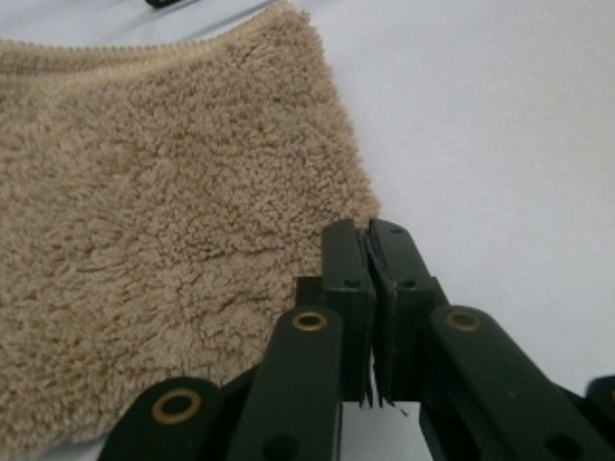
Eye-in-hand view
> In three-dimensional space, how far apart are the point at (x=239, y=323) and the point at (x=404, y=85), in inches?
4.7
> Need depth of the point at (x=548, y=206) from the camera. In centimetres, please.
14.5
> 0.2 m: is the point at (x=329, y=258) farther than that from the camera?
no
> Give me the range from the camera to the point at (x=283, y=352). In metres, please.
0.065
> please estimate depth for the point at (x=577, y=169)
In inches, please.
6.0
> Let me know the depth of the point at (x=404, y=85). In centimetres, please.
16.9
